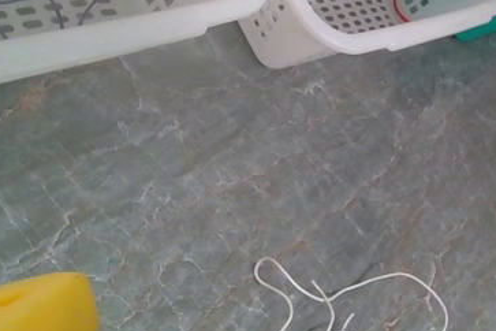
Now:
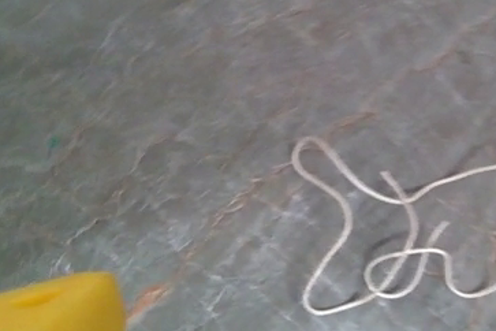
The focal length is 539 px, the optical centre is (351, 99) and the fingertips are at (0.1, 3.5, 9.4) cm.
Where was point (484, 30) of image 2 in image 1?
[376, 184]
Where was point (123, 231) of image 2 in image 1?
[151, 320]
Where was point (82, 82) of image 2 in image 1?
[128, 224]
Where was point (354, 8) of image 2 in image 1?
[292, 173]
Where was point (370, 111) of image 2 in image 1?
[303, 240]
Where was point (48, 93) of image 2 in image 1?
[108, 231]
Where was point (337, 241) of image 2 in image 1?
[282, 328]
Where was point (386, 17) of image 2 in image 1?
[312, 177]
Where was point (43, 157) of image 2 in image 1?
[105, 272]
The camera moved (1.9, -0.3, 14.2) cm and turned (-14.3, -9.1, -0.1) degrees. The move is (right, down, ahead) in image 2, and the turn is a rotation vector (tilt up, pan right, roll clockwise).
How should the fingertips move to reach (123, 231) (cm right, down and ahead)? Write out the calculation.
Same point in image 1: (151, 320)
Lens distortion: small
With the camera's turn undone = (151, 320) rotated by (14.3, 9.1, 0.1) degrees = (253, 168)
Parallax in x = 253 - 123 = 130 px
Pixels from centre = 253 - 351 = -98 px
Depth = (focal length * move right - pixels from centre * move ahead) / parallax = (539 * 1.9 - (-98) * 14.2) / 130 = (1024.1 - (-1391.6)) / 130 = 2415.7 / 130 = 18.6 cm
Right of the camera = (x - centre x) * depth / focal length = (123 - 351) * 18.6 / 539 = -7.9 cm
Down from the camera = (y - centre y) * depth / focal length = (231 - 99) * 18.6 / 539 = 4.6 cm
From the fingertips = (right, down, depth) - fingertips = (-7.9, 4.6, 18.6) - (0.1, 3.5, 9.4) = (-8.0, 1.1, 9.2) cm
Would closing now pinch that exact spot? no
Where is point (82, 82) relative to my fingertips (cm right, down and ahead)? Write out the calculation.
Same point in image 1: (128, 224)
Lens distortion: small
With the camera's turn undone = (128, 224) rotated by (14.3, 9.1, 0.1) degrees = (227, 84)
Parallax in x = 227 - 82 = 145 px
Pixels from centre = 227 - 351 = -124 px
Depth = (focal length * move right - pixels from centre * move ahead) / parallax = (539 * 1.9 - (-124) * 14.2) / 145 = (1024.1 - (-1760.8)) / 145 = 2784.9 / 145 = 19.2 cm
Right of the camera = (x - centre x) * depth / focal length = (82 - 351) * 19.2 / 539 = -9.6 cm
Down from the camera = (y - centre y) * depth / focal length = (82 - 99) * 19.2 / 539 = -0.6 cm
From the fingertips = (right, down, depth) - fingertips = (-9.6, -0.6, 19.2) - (0.1, 3.5, 9.4) = (-9.7, -4.1, 9.8) cm
Would closing now pinch that exact spot? no
